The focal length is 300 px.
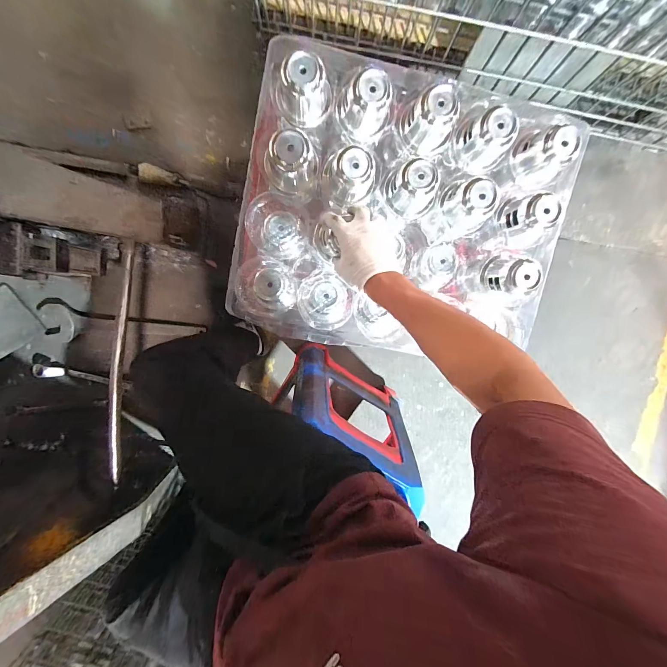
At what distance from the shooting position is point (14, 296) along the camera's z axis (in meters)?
0.94

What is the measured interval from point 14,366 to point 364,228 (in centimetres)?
120.1

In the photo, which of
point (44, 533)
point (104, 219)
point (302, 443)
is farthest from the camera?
point (44, 533)

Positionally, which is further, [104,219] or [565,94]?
[565,94]

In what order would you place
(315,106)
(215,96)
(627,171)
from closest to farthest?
(315,106), (215,96), (627,171)

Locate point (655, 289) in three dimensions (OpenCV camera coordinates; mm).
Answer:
(1073, -146, 1007)

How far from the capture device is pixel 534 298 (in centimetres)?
56.5

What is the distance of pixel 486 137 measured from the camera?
1.605ft

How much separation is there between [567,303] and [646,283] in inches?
9.62

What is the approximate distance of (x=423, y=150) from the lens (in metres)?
0.57

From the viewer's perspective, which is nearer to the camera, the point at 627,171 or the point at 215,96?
the point at 215,96

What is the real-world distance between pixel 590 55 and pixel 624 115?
1.217 ft

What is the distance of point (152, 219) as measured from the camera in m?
0.68

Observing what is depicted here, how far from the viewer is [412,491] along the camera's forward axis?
20.62 inches

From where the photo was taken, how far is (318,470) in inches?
16.56

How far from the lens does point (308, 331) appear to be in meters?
0.55

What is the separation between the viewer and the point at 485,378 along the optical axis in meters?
0.32

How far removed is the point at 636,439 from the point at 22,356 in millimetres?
2108

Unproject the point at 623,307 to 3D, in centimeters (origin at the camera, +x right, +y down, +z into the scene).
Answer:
(97.9, -8.6, 101.9)

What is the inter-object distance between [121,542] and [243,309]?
692 mm

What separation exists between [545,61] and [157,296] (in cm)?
117.5

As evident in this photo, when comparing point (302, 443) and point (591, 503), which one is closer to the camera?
point (591, 503)

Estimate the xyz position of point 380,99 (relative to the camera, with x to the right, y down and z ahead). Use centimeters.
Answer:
(7.2, -36.1, 46.6)
